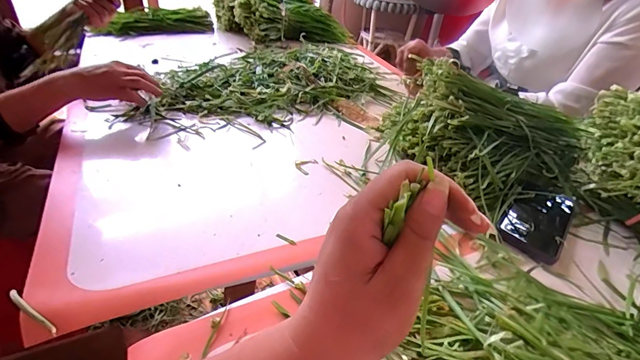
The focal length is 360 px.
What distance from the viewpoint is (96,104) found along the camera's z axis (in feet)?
2.362

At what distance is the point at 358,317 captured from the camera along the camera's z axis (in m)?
0.182

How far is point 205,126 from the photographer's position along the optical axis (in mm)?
674

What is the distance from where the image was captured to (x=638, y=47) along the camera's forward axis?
0.703 meters

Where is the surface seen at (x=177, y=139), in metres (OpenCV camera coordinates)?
(-0.249, -0.071, 0.630)

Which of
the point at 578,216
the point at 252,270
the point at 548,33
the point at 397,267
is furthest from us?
the point at 548,33

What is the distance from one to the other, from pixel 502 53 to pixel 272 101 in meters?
0.584

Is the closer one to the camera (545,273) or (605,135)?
(545,273)

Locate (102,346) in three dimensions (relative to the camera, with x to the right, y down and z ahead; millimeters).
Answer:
(-489, 374, 812)

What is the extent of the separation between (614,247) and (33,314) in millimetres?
695

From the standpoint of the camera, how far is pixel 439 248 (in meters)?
0.452

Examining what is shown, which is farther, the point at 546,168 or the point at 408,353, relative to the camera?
the point at 546,168

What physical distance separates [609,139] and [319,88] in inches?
20.83

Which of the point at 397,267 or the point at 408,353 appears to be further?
the point at 408,353

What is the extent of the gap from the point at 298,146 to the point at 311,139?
3.7 cm

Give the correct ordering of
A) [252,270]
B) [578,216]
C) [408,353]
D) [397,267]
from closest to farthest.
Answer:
[397,267], [408,353], [252,270], [578,216]

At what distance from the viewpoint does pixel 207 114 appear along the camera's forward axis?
70.1 cm

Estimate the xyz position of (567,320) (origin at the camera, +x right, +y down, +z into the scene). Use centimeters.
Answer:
(25.5, 14.4, 37.2)

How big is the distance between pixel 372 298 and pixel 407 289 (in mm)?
18

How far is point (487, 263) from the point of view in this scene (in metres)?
0.447

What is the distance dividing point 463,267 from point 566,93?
573mm

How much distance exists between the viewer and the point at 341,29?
49.31 inches

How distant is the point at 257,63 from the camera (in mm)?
907
